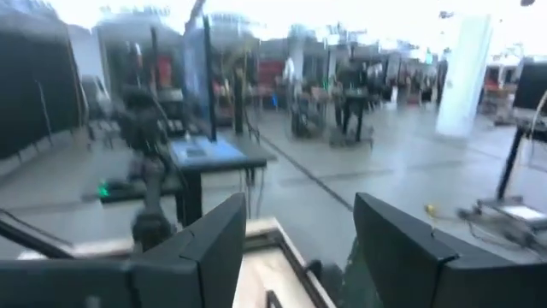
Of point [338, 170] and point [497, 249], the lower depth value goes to point [497, 249].
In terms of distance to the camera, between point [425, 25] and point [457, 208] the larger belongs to point [425, 25].
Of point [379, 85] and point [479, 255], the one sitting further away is point [379, 85].
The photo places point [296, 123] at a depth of 17.8 feet.
